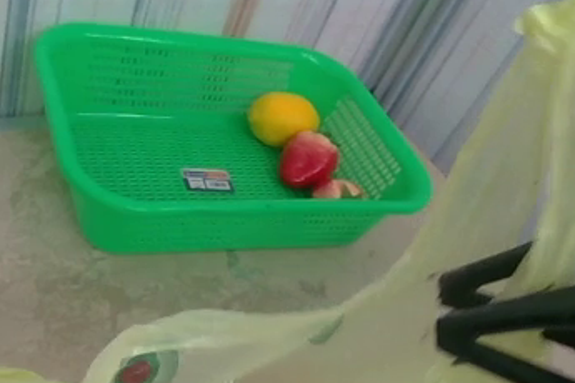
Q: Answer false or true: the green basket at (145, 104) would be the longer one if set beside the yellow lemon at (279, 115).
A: True
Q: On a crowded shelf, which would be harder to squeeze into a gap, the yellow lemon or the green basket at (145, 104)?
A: The green basket
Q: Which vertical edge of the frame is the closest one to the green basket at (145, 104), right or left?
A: Left
